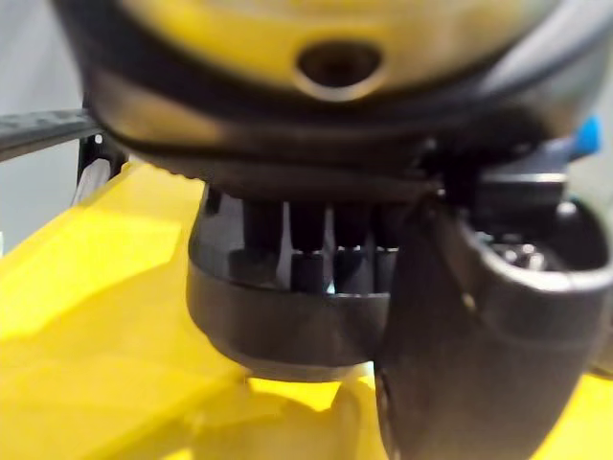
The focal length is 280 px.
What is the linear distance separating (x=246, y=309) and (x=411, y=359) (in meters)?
0.049

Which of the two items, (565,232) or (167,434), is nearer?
(565,232)

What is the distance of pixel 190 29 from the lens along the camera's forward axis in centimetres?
3.9

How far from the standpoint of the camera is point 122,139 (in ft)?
0.172

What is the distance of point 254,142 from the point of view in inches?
1.84

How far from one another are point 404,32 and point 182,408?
0.136 metres

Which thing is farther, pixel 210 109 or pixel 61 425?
pixel 61 425

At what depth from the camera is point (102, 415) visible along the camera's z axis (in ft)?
0.350

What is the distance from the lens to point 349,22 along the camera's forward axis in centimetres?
3.8

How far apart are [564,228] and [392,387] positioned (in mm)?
48

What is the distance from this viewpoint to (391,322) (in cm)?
6.8

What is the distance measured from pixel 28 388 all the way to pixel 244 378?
0.265 feet

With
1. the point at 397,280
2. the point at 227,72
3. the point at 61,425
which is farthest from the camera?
the point at 61,425

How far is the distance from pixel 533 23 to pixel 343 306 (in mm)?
68

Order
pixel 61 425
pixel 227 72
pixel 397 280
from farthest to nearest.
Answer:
pixel 61 425
pixel 397 280
pixel 227 72

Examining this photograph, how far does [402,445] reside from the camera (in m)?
0.068

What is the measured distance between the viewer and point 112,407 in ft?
0.360

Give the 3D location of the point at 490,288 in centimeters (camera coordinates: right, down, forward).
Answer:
(2.6, 0.6, 4.3)

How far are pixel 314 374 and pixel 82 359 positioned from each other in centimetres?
10.4

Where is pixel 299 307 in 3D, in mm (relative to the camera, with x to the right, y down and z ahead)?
(-5, 18, 83)

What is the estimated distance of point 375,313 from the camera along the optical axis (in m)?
0.083

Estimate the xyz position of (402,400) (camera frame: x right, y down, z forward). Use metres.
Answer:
(0.019, 0.035, 0.066)

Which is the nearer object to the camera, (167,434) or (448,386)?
(448,386)
